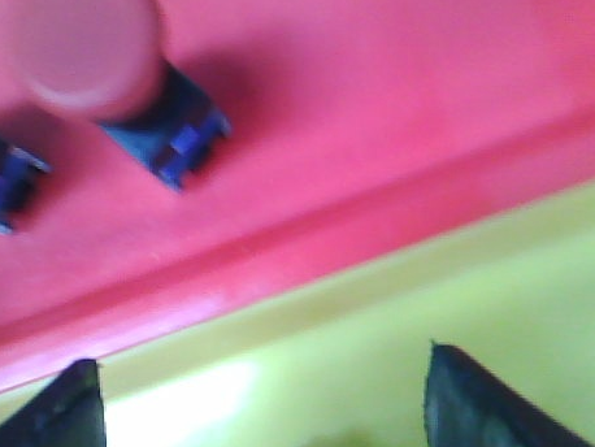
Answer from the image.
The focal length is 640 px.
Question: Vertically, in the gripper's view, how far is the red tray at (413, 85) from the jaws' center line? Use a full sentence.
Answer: Seen from the wrist camera, the red tray at (413, 85) sits off the gripper axis vertically, at 39 mm up.

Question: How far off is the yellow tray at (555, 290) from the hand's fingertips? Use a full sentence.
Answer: Measured at the fingertips, my distance to the yellow tray at (555, 290) is 130 mm.

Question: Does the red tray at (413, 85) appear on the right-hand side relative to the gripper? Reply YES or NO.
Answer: YES

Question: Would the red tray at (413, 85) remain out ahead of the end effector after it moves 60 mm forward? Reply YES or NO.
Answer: YES

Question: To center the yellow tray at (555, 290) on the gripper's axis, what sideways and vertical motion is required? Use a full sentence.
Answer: It's 92 mm right and 21 mm down in the gripper's frame.

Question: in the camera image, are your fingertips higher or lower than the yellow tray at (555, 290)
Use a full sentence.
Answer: In the camera image, the fingertips appear lower than the yellow tray at (555, 290).

